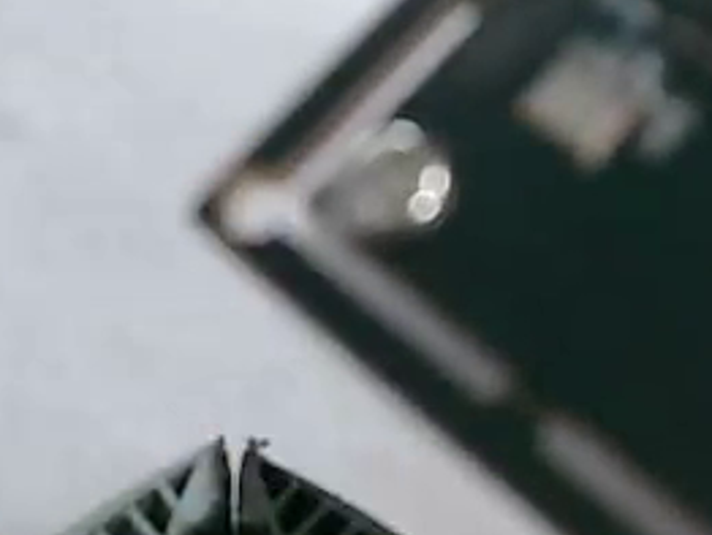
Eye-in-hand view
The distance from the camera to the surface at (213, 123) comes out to 15.2 cm.
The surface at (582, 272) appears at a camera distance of 15.2 cm.
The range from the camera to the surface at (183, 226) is 15.0 cm.
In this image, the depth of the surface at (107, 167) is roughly 15.0 cm.
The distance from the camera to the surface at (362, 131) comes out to 15.2 cm.
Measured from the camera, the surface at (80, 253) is 14.9 cm away.
